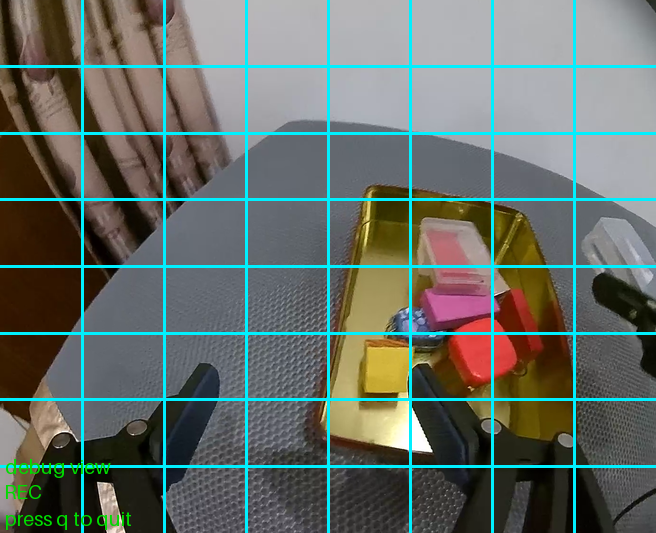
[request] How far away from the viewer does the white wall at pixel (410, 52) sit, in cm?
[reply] About 40.7 centimetres.
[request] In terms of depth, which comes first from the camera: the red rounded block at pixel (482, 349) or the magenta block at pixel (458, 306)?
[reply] The red rounded block.
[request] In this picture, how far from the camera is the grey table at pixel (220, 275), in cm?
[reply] About 30.9 centimetres.
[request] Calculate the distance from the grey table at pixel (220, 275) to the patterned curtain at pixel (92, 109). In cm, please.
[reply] About 56.6 centimetres.
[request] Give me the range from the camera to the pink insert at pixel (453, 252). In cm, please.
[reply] About 23.2 centimetres.
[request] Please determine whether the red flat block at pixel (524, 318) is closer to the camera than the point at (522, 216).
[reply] Yes.
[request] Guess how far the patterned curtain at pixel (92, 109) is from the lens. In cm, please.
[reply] About 43.0 centimetres.
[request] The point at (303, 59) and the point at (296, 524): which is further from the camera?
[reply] The point at (303, 59).
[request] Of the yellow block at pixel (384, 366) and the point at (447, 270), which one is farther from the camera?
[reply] The point at (447, 270).
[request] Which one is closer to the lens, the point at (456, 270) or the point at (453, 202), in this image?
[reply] The point at (456, 270).
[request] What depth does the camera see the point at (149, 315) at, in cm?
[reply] About 27.7 centimetres.
